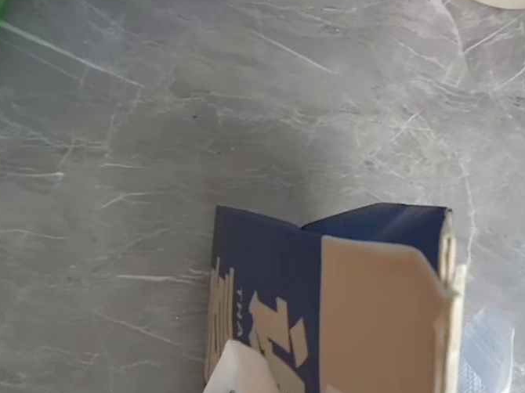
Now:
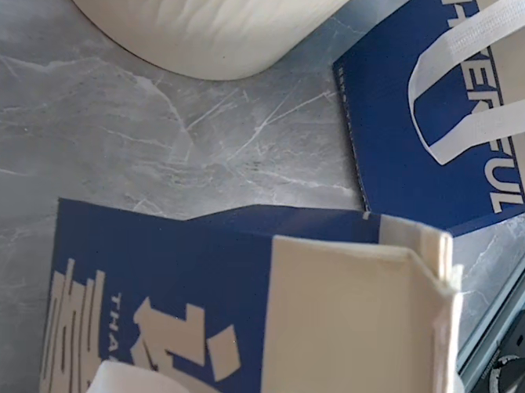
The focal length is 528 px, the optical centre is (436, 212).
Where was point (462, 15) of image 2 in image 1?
out of view
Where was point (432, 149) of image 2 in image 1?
out of view
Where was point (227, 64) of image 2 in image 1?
out of view
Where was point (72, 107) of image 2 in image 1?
[375, 16]
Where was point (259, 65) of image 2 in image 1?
out of view
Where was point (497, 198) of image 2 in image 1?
out of view
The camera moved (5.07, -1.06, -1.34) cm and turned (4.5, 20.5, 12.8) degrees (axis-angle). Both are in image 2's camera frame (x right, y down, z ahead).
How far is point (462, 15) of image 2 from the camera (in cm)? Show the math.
Same point in image 1: out of view, so can't triangulate
Estimated depth ≈ 44.5 cm
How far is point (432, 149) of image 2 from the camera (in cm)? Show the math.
Same point in image 1: out of view, so can't triangulate
Estimated depth ≈ 45.0 cm
